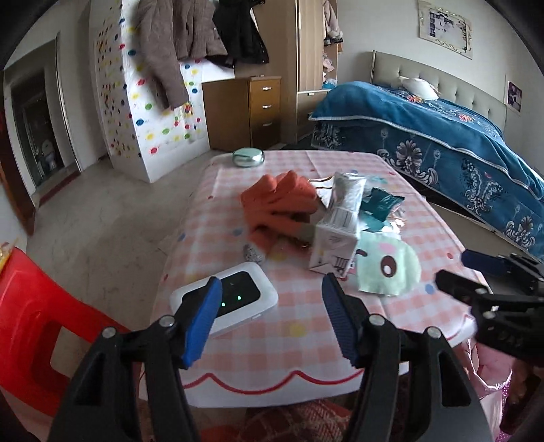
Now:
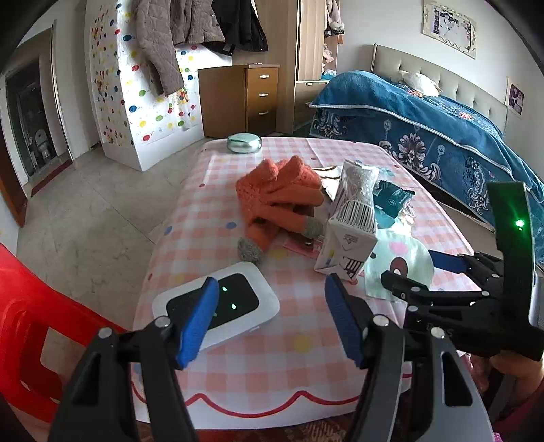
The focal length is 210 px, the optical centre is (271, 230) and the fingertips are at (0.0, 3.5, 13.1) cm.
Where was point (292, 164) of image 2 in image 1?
[288, 177]
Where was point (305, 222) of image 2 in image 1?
[301, 228]
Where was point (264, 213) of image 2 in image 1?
[265, 221]
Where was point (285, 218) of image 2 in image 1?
[284, 225]
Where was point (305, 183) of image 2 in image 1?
[301, 194]
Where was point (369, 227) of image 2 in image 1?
[351, 229]
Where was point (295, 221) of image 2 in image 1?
[292, 227]
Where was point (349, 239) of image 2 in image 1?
[333, 240]
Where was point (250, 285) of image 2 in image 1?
[253, 280]
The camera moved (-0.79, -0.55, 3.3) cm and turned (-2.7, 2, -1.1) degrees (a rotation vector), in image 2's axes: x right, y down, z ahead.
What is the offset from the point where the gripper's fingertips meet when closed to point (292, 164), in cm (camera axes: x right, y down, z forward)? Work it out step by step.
In image 1: (288, 177)
Lens distortion: small
Corrected for the turn = (288, 177) rotated by (2.7, -2, 1.1) degrees = (282, 167)
Parallax in x = 282 - 292 = -10 px
Pixels from centre = 282 - 271 = 11 px
Depth = (focal length * move right - pixels from centre * move ahead) / parallax = (210 * (-0.79) - 11 * 3.3) / (-10) = (-165.9 - 36.3) / (-10) = -202.2 / (-10) = 20.2 cm
Right of the camera ≈ 2.1 cm
Down from the camera ≈ -6.6 cm
Offset = (right, down, depth) - fingertips = (2.1, -6.6, 20.2) - (0.0, 3.5, 13.1) = (2.1, -10.1, 7.1) cm
Is that point where the fingertips would close? no
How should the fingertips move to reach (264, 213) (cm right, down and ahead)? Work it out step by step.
In image 1: (265, 221)
Lens distortion: small
Corrected for the turn = (265, 221) rotated by (2.7, -2, 1.1) degrees = (258, 211)
Parallax in x = 258 - 264 = -6 px, too small to triangulate
Depth by eye ≈ 20.6 cm
Right of the camera = (x - centre x) * depth / focal length = (264 - 271) * 20.6 / 210 = -0.7 cm
Down from the camera = (y - centre y) * depth / focal length = (213 - 230) * 20.6 / 210 = -1.7 cm
Offset = (right, down, depth) - fingertips = (-0.7, -1.7, 20.6) - (0.0, 3.5, 13.1) = (-0.7, -5.2, 7.5) cm
Is that point where the fingertips would close? no
